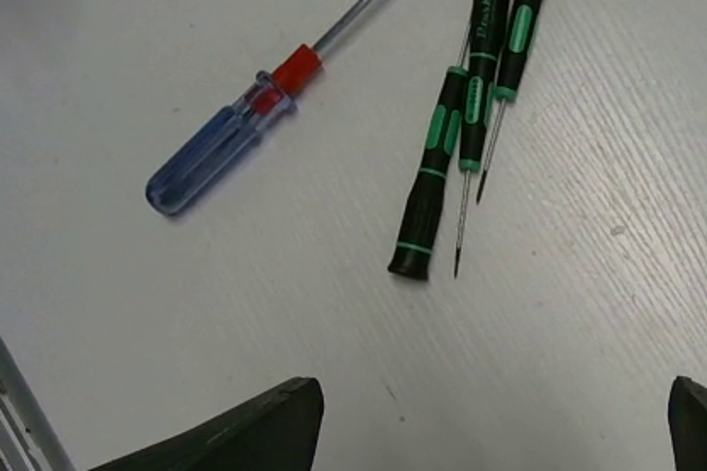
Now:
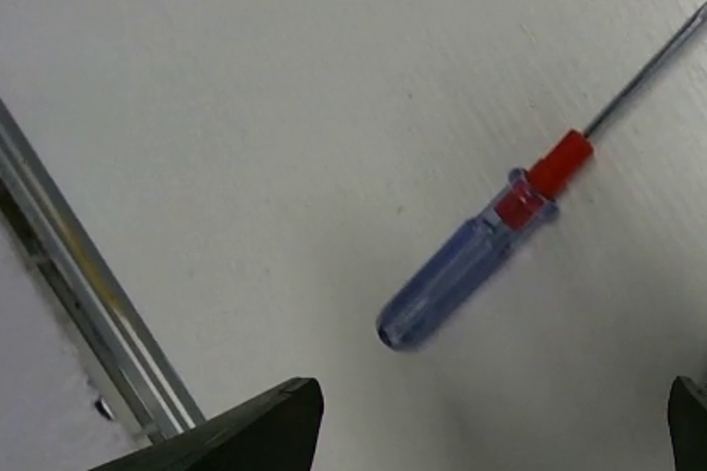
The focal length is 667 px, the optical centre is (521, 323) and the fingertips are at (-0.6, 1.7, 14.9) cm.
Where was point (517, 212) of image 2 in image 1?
[263, 101]
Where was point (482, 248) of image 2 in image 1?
[232, 127]
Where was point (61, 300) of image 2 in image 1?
out of view
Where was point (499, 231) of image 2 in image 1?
[248, 116]
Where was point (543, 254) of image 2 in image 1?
[285, 145]
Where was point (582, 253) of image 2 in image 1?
[315, 143]
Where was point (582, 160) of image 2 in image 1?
[313, 70]
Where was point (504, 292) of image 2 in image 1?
[254, 172]
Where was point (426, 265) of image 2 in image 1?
[189, 142]
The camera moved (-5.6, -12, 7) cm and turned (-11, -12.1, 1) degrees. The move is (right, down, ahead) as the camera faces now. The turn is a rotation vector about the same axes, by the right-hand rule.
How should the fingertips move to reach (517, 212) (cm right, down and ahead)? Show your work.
Match in image 1: (263, 101)
Lens distortion: small
With the camera's turn undone = (263, 101) rotated by (11, 12.1, -1) degrees = (396, -31)
Disparity in y = -31 − 212 = -243 px
Pixels from centre = -31 − 323 = -354 px
Depth = (focal length × move down − pixels from centre × move ahead) ÷ disparity = (667 × (-12) − (-354) × 7) ÷ (-243) = (-8004 − (-2478)) ÷ (-243) = -5526 ÷ (-243) = 22.7 cm
Right of the camera = (x − centre x) × depth ÷ focal length = (517 − 521) × 22.7 ÷ 667 = -0.1 cm
Down from the camera = (y − centre y) × depth ÷ focal length = (212 − 323) × 22.7 ÷ 667 = -3.8 cm
Offset = (right, down, depth) − fingertips = (-0.1, -3.8, 22.7) − (-0.6, 1.7, 14.9) = (0.5, -5.5, 7.8) cm
Would closing now pinch that exact spot? no
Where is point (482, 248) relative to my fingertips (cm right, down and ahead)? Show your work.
Match in image 1: (232, 127)
Lens distortion: small
With the camera's turn undone = (232, 127) rotated by (11, 12.1, -1) degrees = (368, 1)
Disparity in y = 1 − 248 = -247 px
Pixels from centre = 1 − 323 = -322 px
Depth = (focal length × move down − pixels from centre × move ahead) ÷ disparity = (667 × (-12) − (-322) × 7) ÷ (-247) = (-8004 − (-2254)) ÷ (-247) = -5750 ÷ (-247) = 23.3 cm
Right of the camera = (x − centre x) × depth ÷ focal length = (482 − 521) × 23.3 ÷ 667 = -1.4 cm
Down from the camera = (y − centre y) × depth ÷ focal length = (248 − 323) × 23.3 ÷ 667 = -2.6 cm
Offset = (right, down, depth) − fingertips = (-1.4, -2.6, 23.3) − (-0.6, 1.7, 14.9) = (-0.8, -4.3, 8.4) cm
Would closing now pinch that exact spot? no
